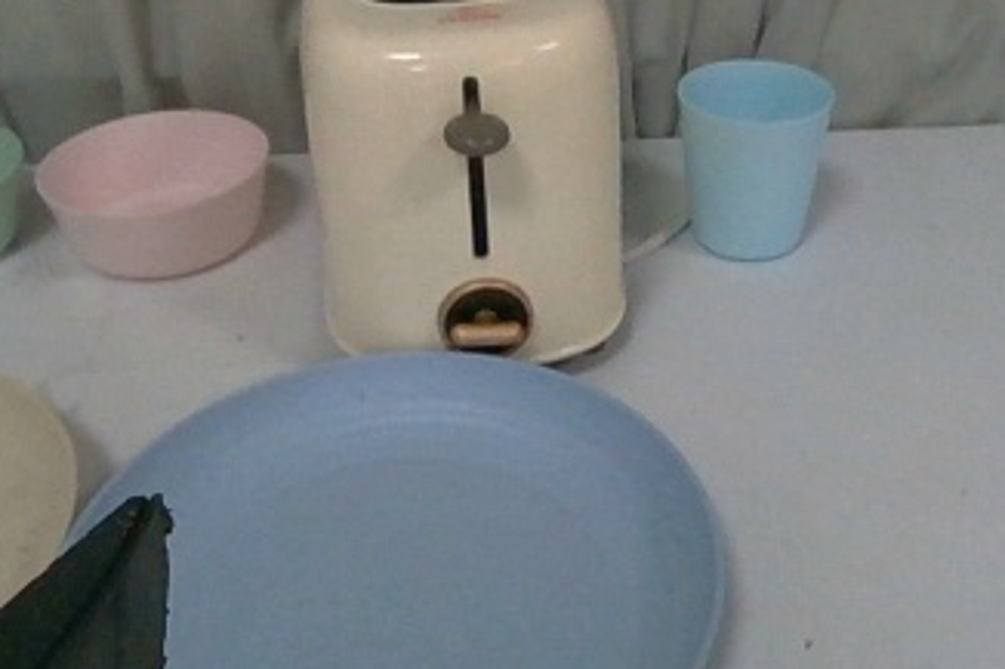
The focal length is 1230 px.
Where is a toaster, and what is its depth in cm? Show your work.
Location: (463, 112)
Edge pixels: (310, 133), (619, 126)
Apparent size = sqrt((619 - 310)**2 + (133 - 126)**2) = 309 px
Actual size ~ 12.3 cm
Depth = focal length * actual size / apparent size = 1230 * 12.3 / 309 = 49.0 cm
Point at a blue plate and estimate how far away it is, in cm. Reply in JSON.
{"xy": [448, 574], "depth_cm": 44.1}
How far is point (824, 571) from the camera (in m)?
0.442
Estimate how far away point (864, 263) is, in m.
0.620
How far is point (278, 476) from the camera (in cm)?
48.5
